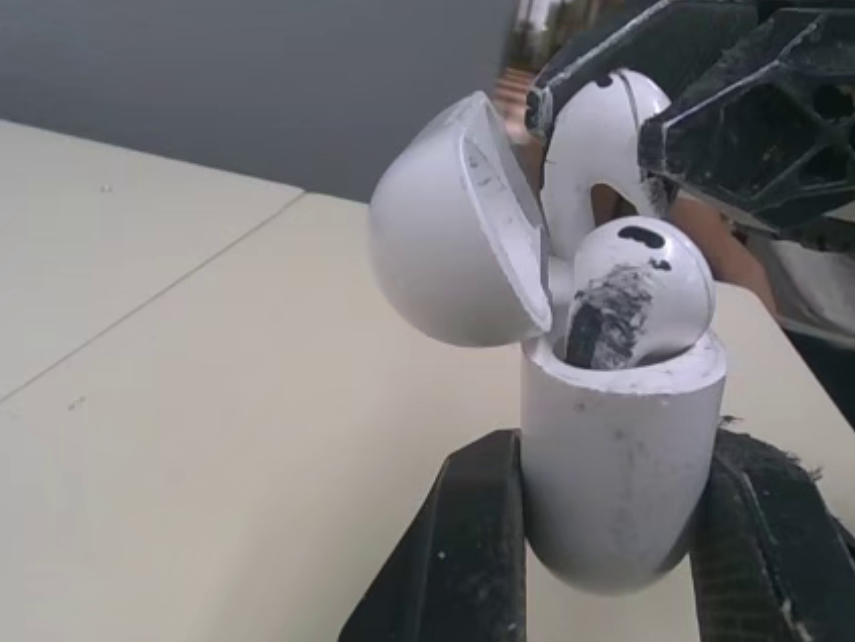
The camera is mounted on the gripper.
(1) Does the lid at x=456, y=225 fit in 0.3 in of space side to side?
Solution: No.
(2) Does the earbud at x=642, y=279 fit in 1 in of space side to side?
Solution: Yes.
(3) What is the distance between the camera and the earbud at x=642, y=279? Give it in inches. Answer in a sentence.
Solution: It's about 3.0 in away.
